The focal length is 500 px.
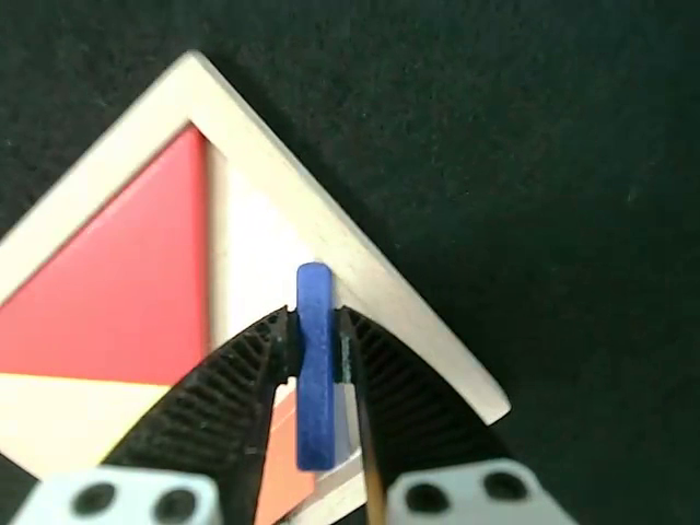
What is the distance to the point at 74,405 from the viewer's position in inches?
5.72

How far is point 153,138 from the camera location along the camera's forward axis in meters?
0.116

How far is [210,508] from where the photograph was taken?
0.237ft

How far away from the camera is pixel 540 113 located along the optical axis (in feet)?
0.392

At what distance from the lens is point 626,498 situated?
164 millimetres

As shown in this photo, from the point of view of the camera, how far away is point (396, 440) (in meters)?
0.087

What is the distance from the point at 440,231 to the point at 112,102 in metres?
0.087

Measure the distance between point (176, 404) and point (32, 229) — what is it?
6.4 centimetres

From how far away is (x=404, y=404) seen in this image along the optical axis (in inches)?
3.74

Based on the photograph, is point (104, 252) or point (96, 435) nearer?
point (104, 252)

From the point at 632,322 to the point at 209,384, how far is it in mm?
115

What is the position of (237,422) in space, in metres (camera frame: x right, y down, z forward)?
(-0.019, 0.030, 0.090)

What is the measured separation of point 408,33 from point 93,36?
0.236 ft

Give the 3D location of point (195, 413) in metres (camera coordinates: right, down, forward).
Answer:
(-0.027, 0.029, 0.092)

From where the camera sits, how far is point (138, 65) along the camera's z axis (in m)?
0.116

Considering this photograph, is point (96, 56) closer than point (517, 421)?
Yes
